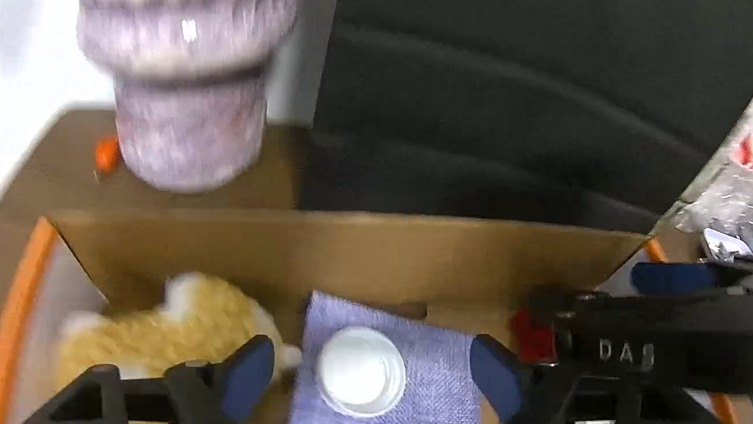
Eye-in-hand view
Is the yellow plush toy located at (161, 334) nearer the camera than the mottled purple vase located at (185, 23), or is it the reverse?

yellow plush toy

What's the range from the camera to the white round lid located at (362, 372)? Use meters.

0.185

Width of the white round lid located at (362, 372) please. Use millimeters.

41

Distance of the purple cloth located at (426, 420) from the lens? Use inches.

7.4

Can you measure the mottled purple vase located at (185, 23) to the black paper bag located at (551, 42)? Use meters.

0.178

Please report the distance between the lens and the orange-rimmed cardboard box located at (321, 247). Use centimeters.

18.8

